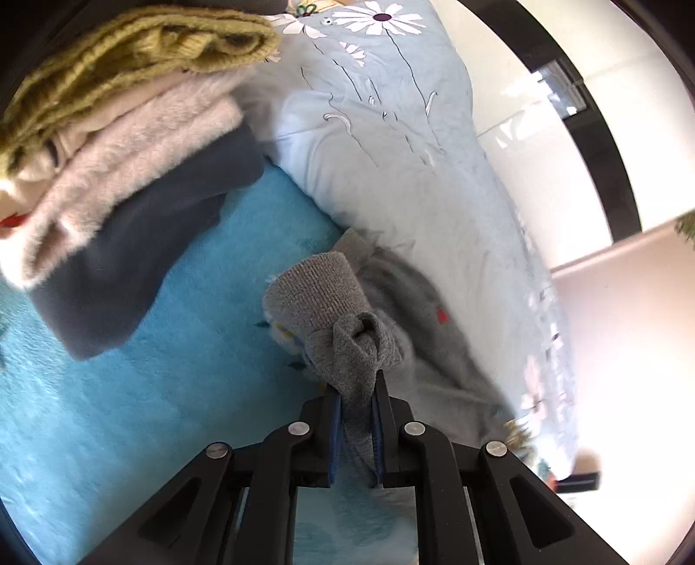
Operator: Does this frame include the bed?
Robot: Yes.
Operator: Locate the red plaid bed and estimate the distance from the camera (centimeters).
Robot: This photo doesn't show any red plaid bed.
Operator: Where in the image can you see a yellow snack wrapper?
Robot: I don't see a yellow snack wrapper.
Operator: How far from the camera would you say the point at column 245, row 280 is?
Robot: 24.8 cm.
